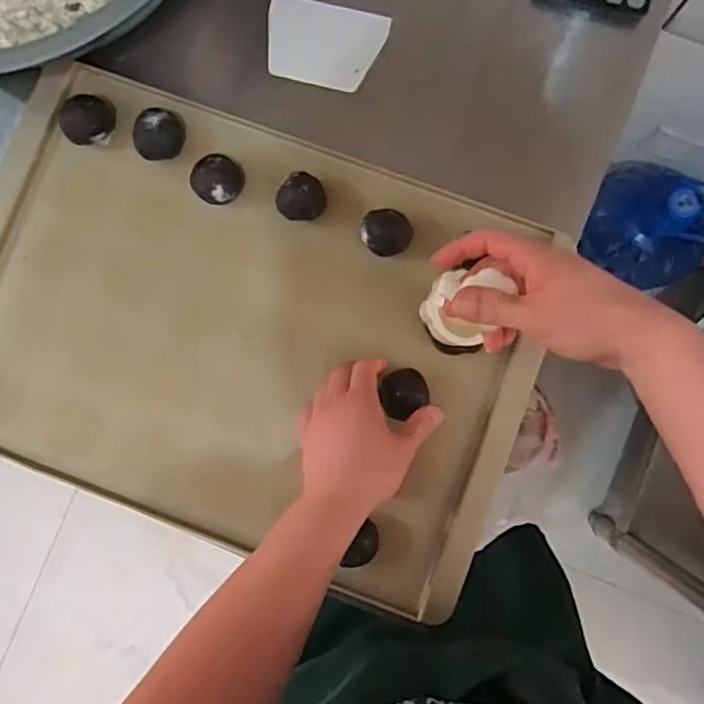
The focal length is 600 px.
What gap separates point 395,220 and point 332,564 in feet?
1.008

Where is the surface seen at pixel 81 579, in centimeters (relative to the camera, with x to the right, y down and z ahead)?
(-61.7, 52.0, 140.4)

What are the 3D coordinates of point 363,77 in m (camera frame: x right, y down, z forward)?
(0.012, -0.282, 0.603)

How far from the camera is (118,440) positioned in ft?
1.919

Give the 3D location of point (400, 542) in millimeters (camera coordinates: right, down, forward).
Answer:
(47, 180, 573)

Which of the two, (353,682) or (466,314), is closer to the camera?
(466,314)

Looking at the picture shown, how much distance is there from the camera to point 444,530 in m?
0.576

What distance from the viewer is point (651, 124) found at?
0.990 meters

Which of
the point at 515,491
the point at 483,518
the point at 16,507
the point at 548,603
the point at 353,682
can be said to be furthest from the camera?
the point at 16,507

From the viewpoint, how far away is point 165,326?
575 mm

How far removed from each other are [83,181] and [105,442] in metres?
0.255

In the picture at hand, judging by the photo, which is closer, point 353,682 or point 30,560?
point 353,682

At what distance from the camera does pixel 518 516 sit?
44.84 inches

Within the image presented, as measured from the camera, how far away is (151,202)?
22.60 inches

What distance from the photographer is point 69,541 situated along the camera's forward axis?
54.27 inches

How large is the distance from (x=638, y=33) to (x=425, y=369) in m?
0.407

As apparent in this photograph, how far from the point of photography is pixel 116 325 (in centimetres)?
56.8

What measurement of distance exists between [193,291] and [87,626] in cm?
119.1

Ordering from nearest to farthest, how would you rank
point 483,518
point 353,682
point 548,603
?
point 353,682 → point 483,518 → point 548,603

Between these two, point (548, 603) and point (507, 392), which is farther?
point (548, 603)

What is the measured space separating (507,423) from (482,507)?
0.083 m

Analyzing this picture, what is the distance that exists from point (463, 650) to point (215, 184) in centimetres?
46.9

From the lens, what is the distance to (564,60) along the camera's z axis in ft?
2.075
